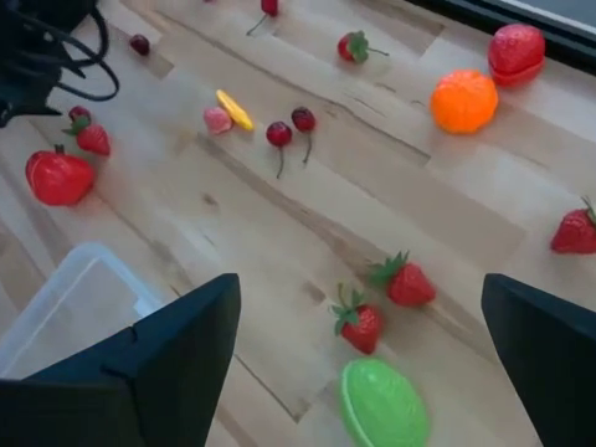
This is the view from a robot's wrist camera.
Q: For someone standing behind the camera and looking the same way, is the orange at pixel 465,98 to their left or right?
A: Right.
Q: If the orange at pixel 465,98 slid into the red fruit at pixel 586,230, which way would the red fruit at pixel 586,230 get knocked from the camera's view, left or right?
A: Right.
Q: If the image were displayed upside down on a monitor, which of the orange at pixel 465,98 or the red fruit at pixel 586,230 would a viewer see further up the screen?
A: The red fruit.
